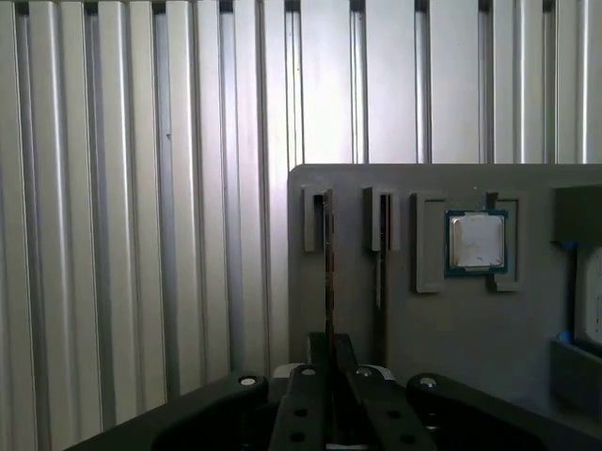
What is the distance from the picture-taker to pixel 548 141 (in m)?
0.226

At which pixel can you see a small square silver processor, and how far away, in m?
[475,239], 0.207 m

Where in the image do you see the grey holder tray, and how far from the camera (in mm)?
[452, 329], 220 mm

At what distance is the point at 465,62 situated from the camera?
22.2 cm

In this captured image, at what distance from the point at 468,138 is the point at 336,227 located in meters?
0.098

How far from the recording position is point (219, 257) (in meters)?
0.223

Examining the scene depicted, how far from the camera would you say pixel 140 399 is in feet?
0.738

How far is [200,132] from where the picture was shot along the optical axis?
220 mm

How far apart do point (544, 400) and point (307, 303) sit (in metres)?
0.157

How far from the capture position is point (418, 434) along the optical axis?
78mm

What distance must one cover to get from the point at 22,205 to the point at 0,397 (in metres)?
0.117

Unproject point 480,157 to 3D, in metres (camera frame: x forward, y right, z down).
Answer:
(0.224, 0.108, -0.044)

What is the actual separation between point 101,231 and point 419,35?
0.225 metres

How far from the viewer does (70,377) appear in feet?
0.731

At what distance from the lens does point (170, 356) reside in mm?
225

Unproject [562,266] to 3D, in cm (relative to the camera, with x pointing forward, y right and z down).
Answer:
(22.0, 15.6, 2.2)
